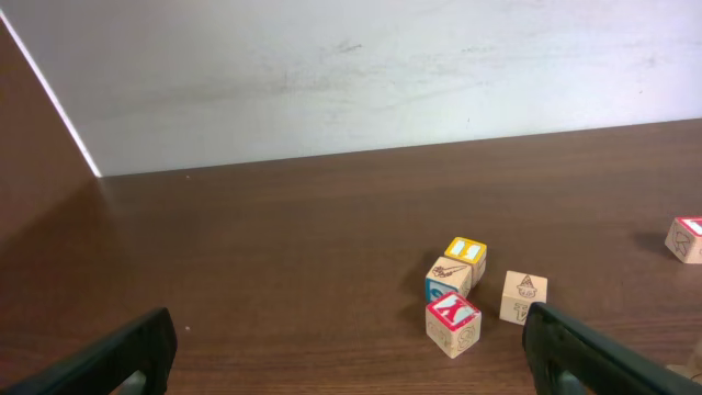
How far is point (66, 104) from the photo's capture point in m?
0.616

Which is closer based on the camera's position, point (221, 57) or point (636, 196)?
point (636, 196)

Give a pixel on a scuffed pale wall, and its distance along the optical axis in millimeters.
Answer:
(328, 76), 565 millimeters

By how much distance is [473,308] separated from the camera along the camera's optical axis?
0.265 metres

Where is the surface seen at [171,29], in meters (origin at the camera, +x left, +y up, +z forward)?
(0.278, 0.261, 0.543)

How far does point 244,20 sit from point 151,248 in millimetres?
352

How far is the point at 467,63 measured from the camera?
0.542 meters

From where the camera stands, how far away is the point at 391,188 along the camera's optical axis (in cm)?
50.2

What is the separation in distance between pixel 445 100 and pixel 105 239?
540mm

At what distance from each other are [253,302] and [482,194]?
0.304 metres

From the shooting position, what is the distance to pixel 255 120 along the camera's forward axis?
0.609 meters

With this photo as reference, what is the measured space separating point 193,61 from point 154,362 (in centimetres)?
58.3

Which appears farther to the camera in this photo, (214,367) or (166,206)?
(166,206)

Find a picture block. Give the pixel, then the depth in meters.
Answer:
[446, 273], 0.300 meters

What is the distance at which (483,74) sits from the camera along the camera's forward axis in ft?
1.803

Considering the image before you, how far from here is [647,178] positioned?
440mm

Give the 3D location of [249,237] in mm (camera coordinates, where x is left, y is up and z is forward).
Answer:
(128, -48, 441)

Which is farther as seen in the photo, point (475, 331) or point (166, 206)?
point (166, 206)

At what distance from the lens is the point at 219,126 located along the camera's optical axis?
0.619 meters
